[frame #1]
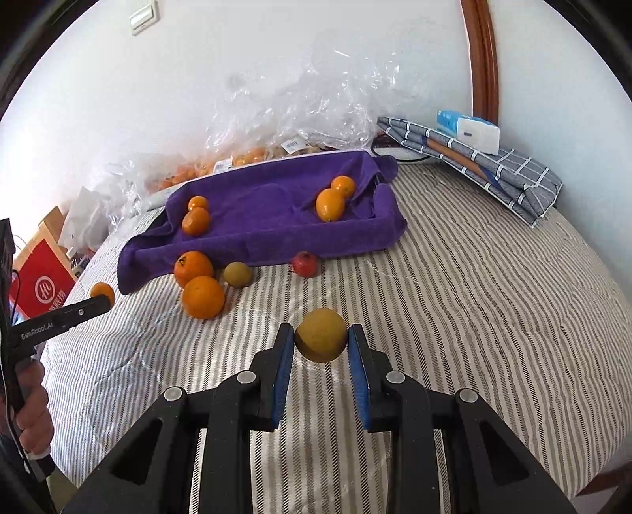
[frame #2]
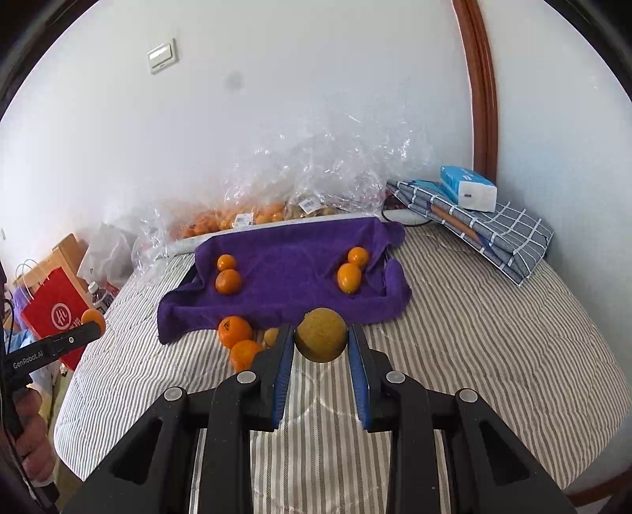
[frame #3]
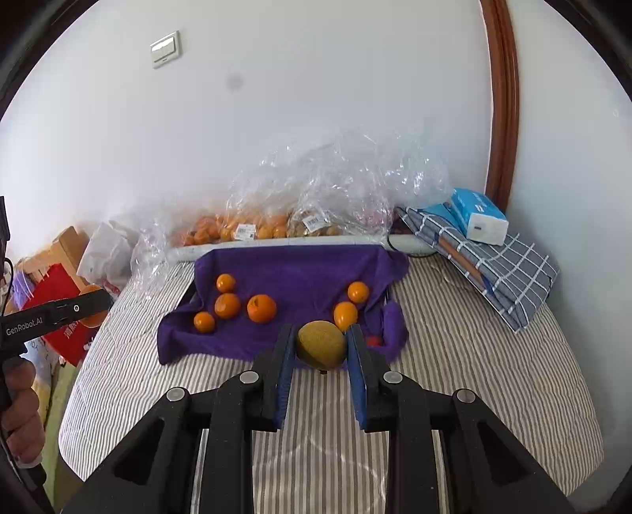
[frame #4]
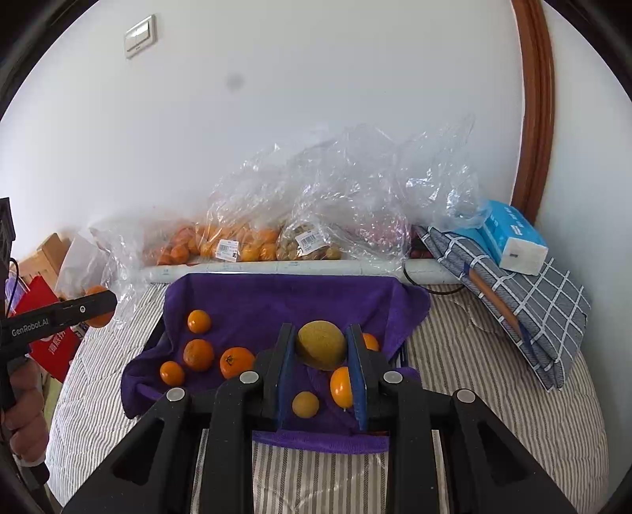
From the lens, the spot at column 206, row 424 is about 62 millimetres away.
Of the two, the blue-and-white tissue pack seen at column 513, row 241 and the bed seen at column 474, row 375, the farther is the blue-and-white tissue pack.
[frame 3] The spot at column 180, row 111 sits 428 millimetres from the camera.
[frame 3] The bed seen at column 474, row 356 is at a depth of 264 millimetres.
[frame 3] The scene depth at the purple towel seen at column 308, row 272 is 416 millimetres.
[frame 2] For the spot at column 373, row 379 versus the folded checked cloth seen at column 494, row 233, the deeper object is the folded checked cloth seen at column 494, row 233.
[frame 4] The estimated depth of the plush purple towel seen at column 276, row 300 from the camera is 338 millimetres.
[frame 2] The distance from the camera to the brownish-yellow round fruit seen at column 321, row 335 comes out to 108 millimetres.
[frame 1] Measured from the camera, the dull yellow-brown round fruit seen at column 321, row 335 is 107 millimetres away.
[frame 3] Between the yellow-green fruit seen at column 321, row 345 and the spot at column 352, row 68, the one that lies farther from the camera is the spot at column 352, row 68.
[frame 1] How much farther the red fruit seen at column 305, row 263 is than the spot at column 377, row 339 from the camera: 46 millimetres.
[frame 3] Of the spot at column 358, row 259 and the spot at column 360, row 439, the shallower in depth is the spot at column 360, row 439.
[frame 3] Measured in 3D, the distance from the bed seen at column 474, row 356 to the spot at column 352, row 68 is 575 millimetres.
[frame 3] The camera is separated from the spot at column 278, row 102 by 438 millimetres.
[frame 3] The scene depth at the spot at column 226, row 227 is 542 millimetres.
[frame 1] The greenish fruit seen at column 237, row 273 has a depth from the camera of 218 millimetres.
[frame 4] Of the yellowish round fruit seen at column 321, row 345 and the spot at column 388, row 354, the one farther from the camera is the spot at column 388, row 354.
